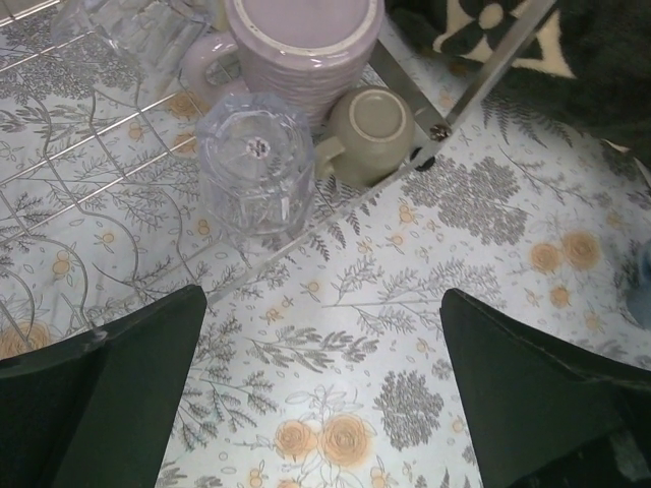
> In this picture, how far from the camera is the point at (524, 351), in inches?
Looks like 3.5 in.
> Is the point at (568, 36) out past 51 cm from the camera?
Nope.
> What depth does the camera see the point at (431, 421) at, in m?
Somewhere near 0.331 m.
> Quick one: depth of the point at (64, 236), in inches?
Approximately 12.8 in.
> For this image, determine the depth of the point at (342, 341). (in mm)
336 mm or so.
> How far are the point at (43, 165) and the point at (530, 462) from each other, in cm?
It comes to 39.8 cm.
